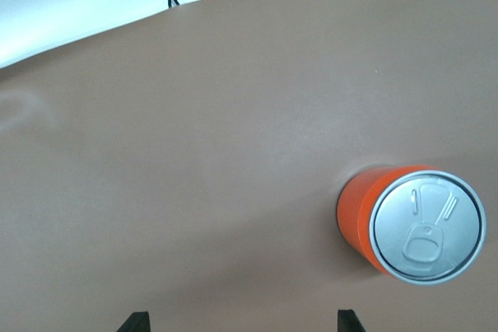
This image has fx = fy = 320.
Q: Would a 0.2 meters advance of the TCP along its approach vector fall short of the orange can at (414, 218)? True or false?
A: True.
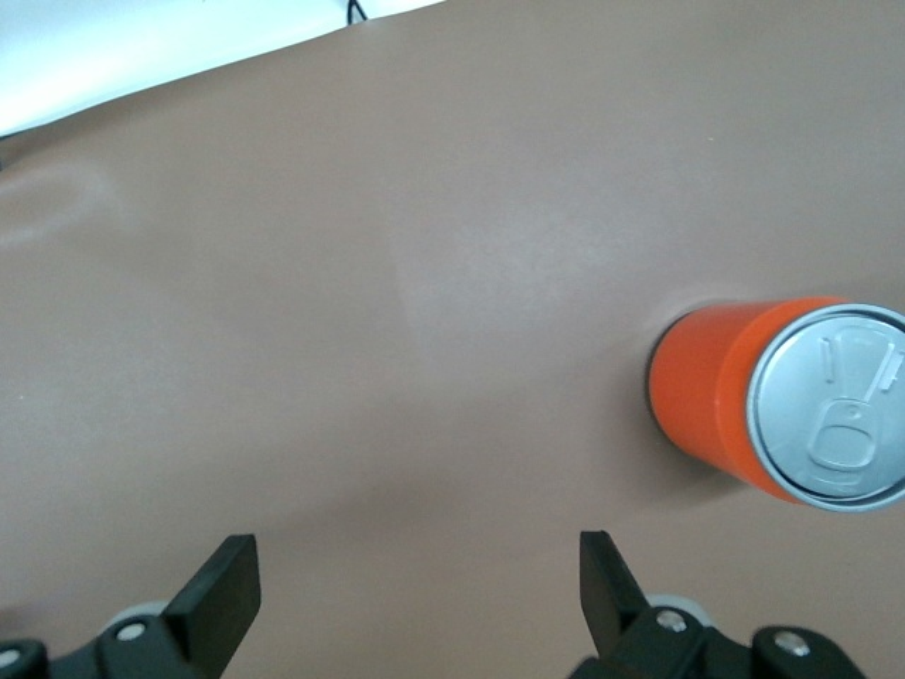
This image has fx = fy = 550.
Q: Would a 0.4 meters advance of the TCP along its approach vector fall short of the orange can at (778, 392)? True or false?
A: False.
